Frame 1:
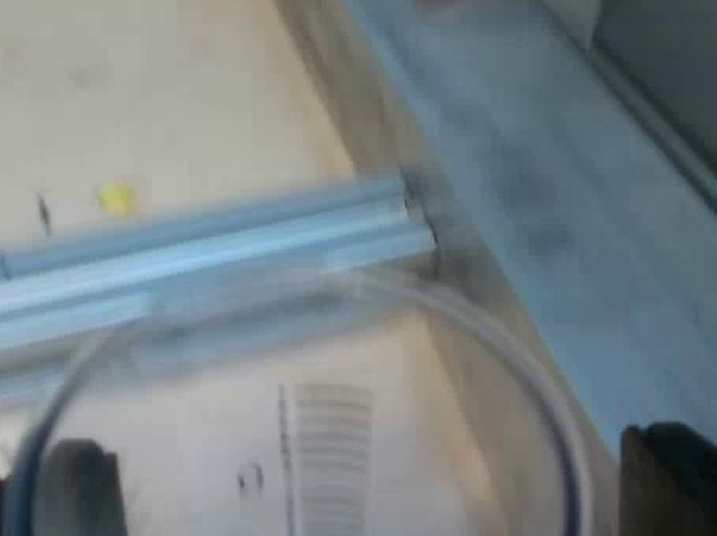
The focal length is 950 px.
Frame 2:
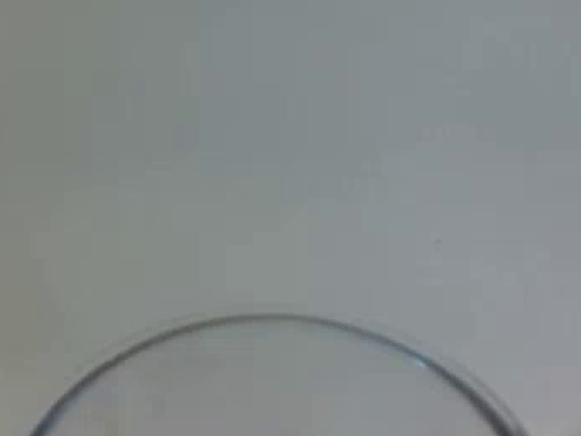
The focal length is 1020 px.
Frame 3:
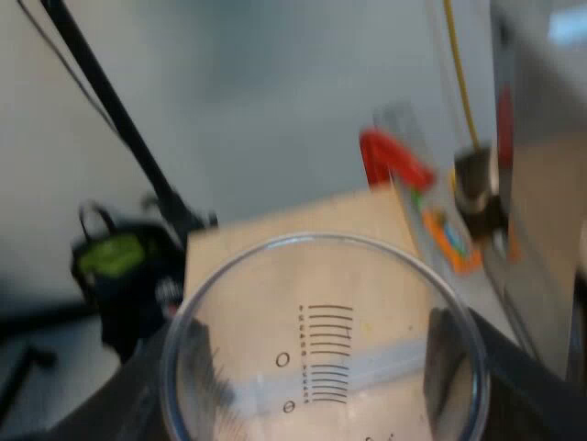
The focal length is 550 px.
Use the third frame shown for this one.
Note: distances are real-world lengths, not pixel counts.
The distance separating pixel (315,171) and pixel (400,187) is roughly 27.7 in.
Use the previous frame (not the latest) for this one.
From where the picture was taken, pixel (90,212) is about 34.5 in away.
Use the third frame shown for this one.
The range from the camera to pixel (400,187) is 24.9 in.
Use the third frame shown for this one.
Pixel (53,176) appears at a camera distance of 51.2 in.
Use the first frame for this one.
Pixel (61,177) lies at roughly 11.1 in from the camera.
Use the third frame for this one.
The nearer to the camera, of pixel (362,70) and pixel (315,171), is pixel (362,70).
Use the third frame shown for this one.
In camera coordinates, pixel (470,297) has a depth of 19.7 in.
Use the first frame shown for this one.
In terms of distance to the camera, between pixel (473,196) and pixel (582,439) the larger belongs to pixel (473,196).
